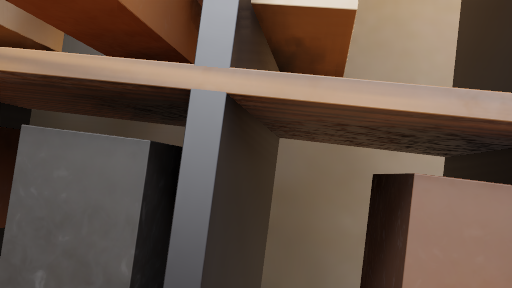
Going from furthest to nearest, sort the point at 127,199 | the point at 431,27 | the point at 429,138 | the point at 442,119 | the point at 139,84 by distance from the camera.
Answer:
the point at 431,27, the point at 429,138, the point at 127,199, the point at 139,84, the point at 442,119

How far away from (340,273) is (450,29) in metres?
1.032

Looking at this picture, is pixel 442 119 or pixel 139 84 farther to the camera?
pixel 139 84

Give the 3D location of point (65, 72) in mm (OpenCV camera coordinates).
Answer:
(-265, -99, 581)

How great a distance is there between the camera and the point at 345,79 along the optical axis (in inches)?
20.42

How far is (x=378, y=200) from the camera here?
87.8 centimetres

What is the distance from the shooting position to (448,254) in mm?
550

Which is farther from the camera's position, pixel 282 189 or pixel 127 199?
pixel 282 189

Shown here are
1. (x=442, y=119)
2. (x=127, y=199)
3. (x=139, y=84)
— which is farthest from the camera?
(x=127, y=199)

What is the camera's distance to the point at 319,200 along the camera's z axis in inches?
64.64

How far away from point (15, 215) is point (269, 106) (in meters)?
0.432

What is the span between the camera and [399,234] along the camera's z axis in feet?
2.015

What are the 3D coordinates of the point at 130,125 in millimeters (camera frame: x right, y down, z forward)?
(-538, -79, 1791)

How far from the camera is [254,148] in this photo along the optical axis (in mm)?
800

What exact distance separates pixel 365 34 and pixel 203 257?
1.366 m

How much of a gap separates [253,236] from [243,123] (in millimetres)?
347

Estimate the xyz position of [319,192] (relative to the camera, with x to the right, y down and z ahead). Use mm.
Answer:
(250, 191, 1644)

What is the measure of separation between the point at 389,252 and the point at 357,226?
0.961m

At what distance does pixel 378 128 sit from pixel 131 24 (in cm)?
49.8

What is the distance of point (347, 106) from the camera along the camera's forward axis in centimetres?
52.1

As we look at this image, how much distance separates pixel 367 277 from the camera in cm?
90.5

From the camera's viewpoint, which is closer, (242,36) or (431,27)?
(242,36)

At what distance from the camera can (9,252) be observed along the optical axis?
651 mm
